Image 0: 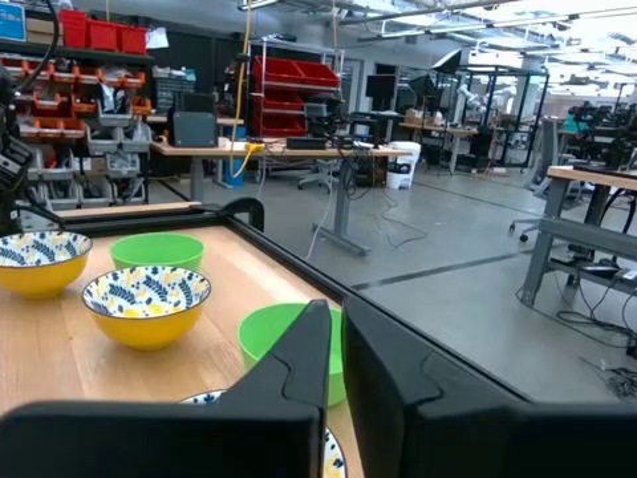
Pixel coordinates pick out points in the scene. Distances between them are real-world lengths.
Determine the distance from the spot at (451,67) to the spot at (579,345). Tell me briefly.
Roughly 3.88 metres in a straight line.

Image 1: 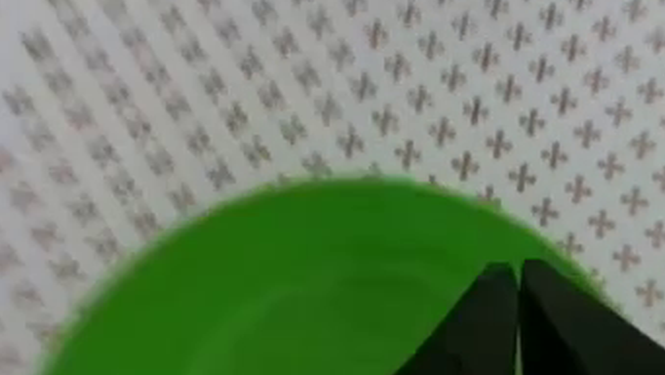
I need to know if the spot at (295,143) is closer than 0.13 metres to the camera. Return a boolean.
False

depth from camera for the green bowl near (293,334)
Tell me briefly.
It's 0.17 metres away.

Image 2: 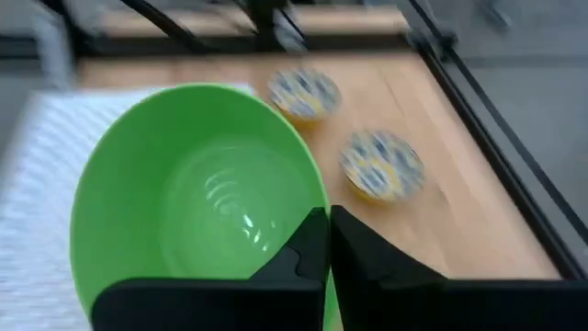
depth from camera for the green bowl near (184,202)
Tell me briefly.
Around 0.16 metres.

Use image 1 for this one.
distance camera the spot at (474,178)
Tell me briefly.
I'd estimate 0.17 metres.

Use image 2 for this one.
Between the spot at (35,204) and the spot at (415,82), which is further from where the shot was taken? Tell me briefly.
That's the spot at (415,82).

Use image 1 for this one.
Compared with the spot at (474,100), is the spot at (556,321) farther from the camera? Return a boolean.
False

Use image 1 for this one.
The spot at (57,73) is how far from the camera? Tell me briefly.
0.19 metres from the camera.

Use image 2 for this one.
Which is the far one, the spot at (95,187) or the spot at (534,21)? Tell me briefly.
The spot at (534,21) sits farther back.

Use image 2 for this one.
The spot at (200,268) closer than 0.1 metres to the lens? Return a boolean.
False

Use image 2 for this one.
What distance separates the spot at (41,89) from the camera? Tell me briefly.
The depth is 0.57 metres.

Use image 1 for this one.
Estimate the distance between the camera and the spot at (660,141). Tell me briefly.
Close to 0.17 metres.

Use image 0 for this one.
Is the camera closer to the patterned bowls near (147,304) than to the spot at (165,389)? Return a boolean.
False

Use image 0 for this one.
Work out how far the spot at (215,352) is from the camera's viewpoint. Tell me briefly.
Estimated at 0.43 metres.

